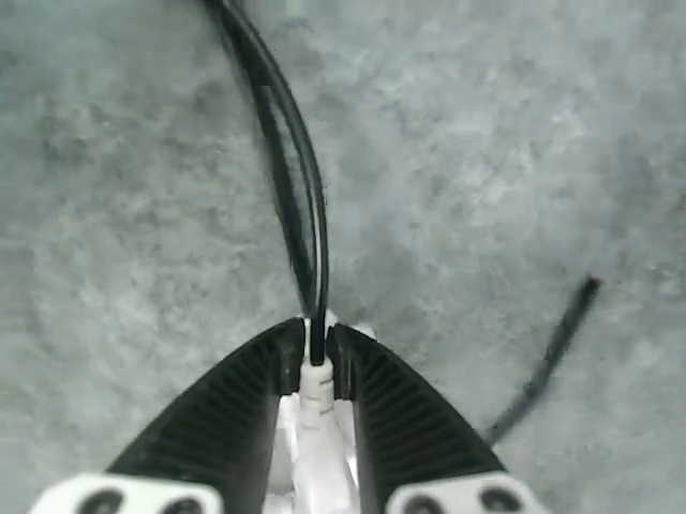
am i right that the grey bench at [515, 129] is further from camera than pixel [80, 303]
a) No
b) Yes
a
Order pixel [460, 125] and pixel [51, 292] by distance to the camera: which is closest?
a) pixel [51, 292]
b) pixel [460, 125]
b
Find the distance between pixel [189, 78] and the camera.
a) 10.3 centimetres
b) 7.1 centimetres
a
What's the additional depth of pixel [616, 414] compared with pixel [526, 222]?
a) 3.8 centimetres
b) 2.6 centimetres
b
